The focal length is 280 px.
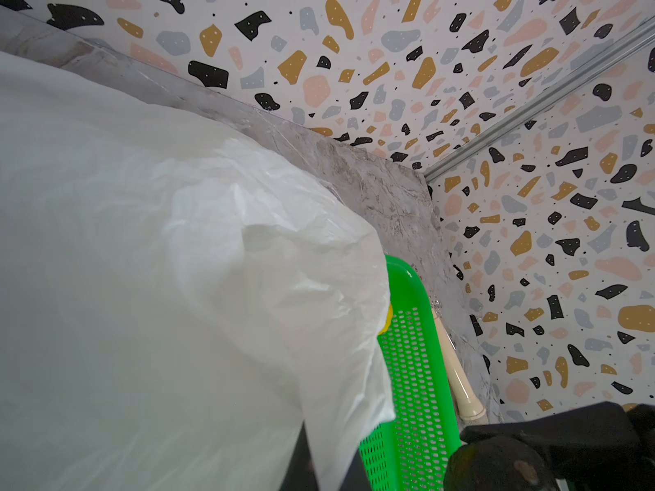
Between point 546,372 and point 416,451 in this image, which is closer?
point 416,451

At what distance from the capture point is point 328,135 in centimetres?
61.5

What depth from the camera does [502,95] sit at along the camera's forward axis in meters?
0.635

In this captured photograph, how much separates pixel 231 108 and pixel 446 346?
561mm

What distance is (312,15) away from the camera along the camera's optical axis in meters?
0.393

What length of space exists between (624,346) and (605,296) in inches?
4.05

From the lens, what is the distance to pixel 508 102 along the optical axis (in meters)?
0.661

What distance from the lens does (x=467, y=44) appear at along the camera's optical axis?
19.50 inches

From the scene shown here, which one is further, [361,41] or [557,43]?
[557,43]

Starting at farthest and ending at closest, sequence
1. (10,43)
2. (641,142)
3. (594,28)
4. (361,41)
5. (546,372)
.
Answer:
(546,372), (641,142), (594,28), (361,41), (10,43)

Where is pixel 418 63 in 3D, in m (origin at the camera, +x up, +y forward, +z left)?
(0.305, 0.507, -0.164)

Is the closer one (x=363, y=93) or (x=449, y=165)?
(x=363, y=93)

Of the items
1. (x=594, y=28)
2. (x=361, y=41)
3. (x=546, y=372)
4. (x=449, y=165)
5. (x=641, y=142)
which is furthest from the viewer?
(x=449, y=165)

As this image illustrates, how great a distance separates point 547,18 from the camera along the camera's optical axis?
487 mm

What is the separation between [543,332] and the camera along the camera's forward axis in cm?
67.4

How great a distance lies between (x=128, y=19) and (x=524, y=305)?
92.2cm

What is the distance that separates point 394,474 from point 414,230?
471mm

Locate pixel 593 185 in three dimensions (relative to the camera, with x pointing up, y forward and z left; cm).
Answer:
(12.6, 61.8, -60.0)

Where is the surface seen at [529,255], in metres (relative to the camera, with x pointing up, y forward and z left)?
(-0.025, 0.697, -0.518)

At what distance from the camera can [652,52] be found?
0.557 m

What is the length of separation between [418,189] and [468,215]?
171mm

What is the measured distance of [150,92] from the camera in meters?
0.360

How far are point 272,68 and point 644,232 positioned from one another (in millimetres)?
791
